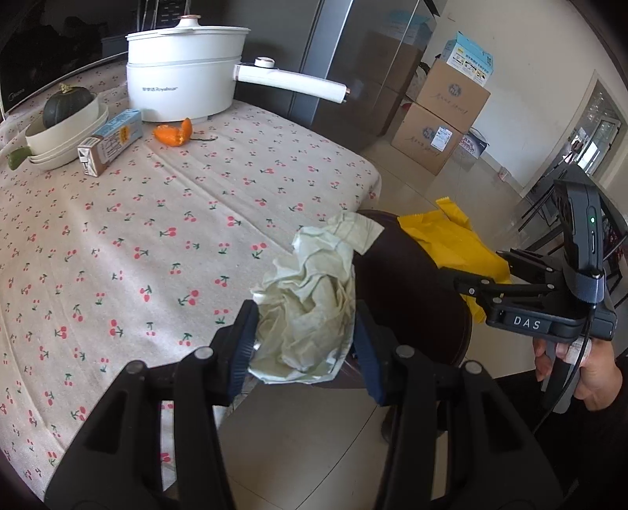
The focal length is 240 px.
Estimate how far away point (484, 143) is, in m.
1.682
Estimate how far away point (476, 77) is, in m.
0.722
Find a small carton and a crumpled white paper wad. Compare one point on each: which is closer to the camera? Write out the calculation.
Small carton: at (114, 141), depth ≈ 23.4 cm
Crumpled white paper wad: at (309, 309), depth ≈ 10.9 cm
Compare the depths: 10.9 < 23.4
Answer: crumpled white paper wad
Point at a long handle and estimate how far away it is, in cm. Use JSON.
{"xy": [294, 81], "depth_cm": 34.9}
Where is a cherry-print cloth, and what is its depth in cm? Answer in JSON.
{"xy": [156, 235], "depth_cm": 20.1}
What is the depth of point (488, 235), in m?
0.989
